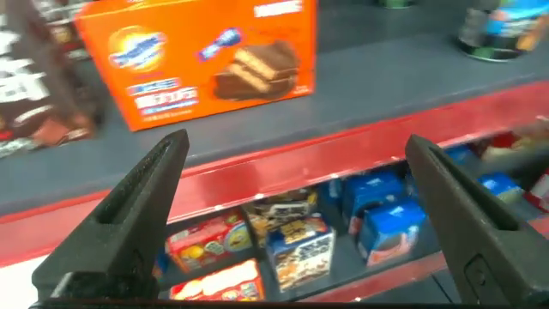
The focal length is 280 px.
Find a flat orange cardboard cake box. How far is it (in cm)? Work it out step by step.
Position in the image: (201, 59)
Opposite edges: (96, 65), (314, 65)
Apparent span = 314 - 96 = 218 px
Actual span: about 18.3 cm
Distance from the camera = focal length * actual span / apparent span = 280 * 18.3 / 218 = 23.5 cm
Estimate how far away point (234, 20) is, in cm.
22.1
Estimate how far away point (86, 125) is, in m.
0.25
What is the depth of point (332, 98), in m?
0.28
